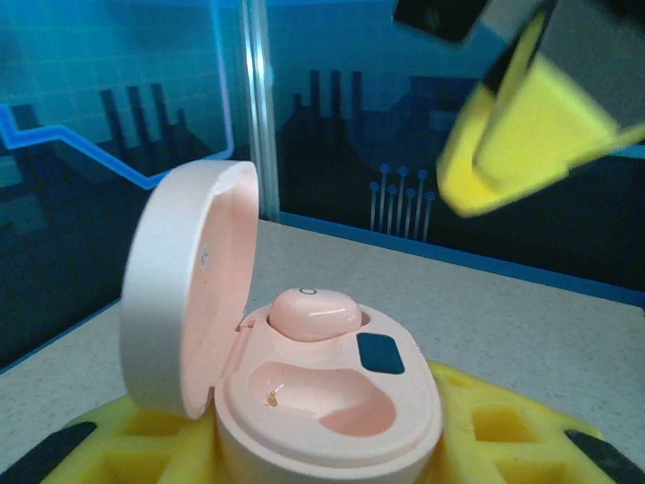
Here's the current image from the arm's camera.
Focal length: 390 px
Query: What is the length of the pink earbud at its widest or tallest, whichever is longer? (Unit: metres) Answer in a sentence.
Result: I'd say 0.020 metres.
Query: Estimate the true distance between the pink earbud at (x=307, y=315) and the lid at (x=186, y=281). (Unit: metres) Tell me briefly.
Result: About 0.040 metres apart.
